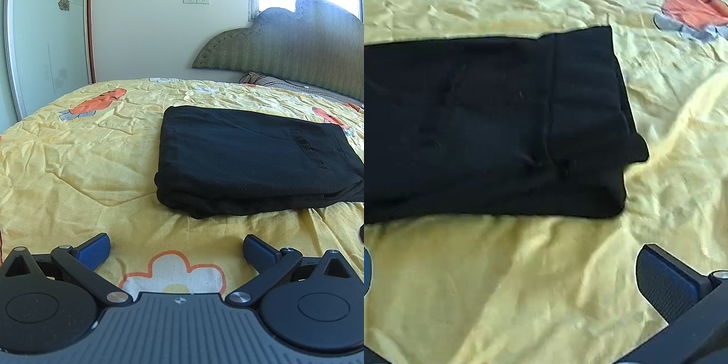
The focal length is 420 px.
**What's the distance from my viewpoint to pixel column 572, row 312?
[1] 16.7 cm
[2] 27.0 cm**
1

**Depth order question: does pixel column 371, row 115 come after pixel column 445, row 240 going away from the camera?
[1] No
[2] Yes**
2

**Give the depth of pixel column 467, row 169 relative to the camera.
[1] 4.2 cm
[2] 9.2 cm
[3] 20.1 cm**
3

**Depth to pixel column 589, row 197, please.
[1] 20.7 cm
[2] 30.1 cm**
1

